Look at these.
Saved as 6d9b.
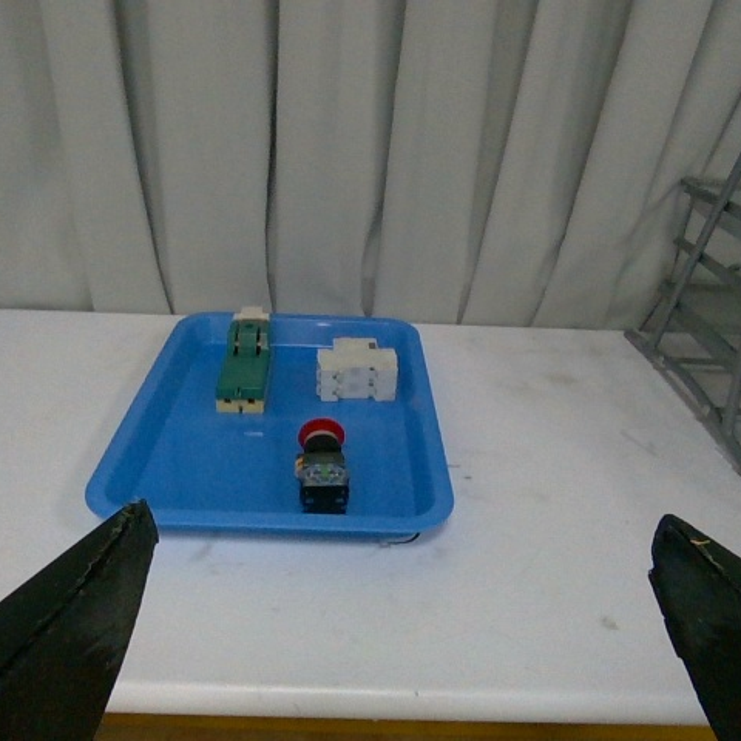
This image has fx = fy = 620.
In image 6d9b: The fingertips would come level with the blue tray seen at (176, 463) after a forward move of 12.9 inches.
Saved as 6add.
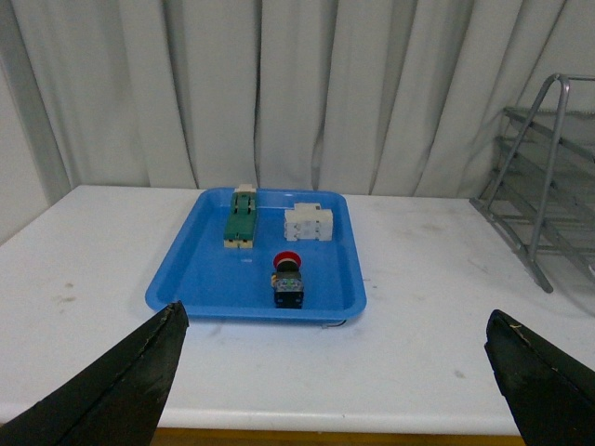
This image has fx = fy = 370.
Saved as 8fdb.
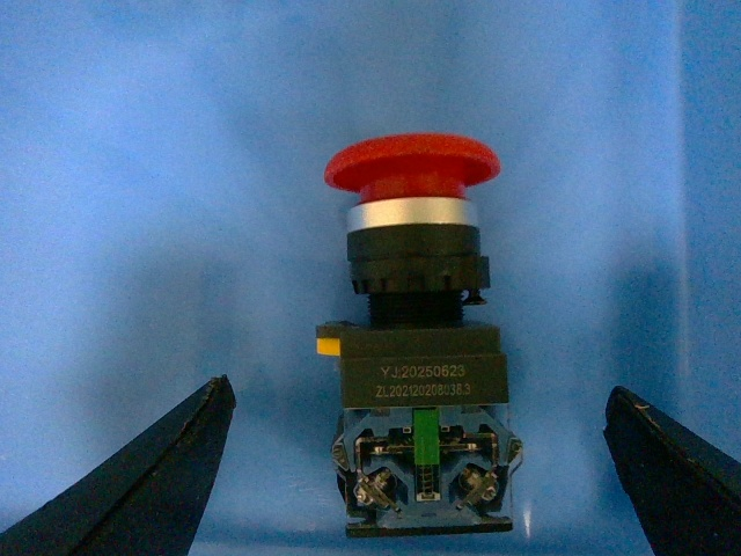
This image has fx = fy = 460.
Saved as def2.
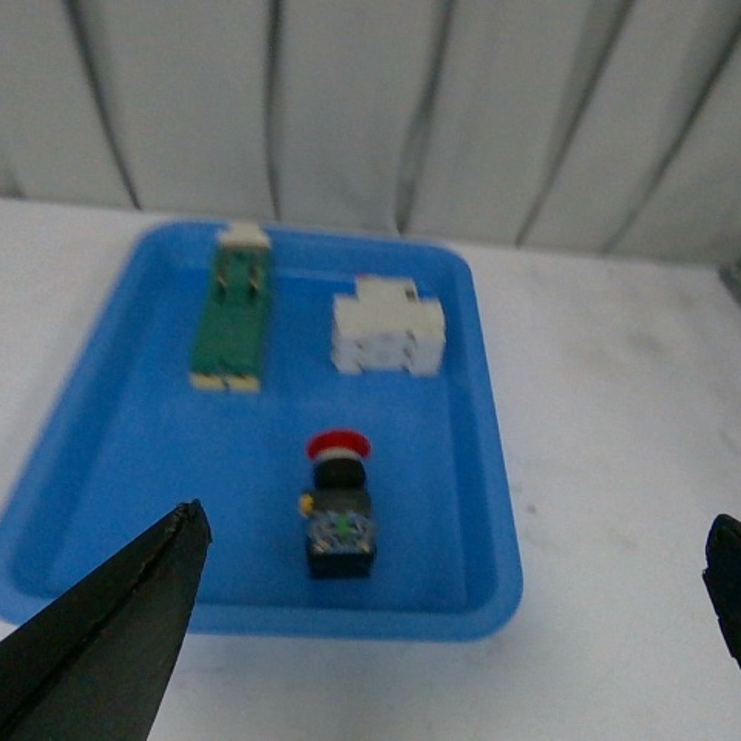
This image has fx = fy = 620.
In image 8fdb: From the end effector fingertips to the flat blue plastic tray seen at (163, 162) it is 3.4 inches.
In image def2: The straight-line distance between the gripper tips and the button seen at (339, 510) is 8.3 inches.
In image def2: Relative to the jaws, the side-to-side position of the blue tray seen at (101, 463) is 6.9 inches left.
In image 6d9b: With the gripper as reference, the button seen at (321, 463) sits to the left.
